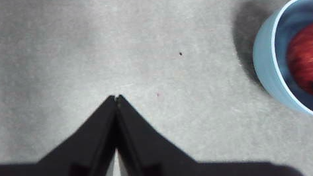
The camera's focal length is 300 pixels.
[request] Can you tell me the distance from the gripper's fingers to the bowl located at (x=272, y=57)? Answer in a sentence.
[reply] The straight-line distance between the gripper tips and the bowl located at (x=272, y=57) is 20.2 cm.
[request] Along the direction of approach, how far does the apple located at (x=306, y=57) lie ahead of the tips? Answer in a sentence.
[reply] The fingertips would come level with the apple located at (x=306, y=57) after a forward move of 17.2 cm.
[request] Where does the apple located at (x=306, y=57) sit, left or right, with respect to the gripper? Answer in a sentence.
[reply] The apple located at (x=306, y=57) is positioned to the gripper's right.
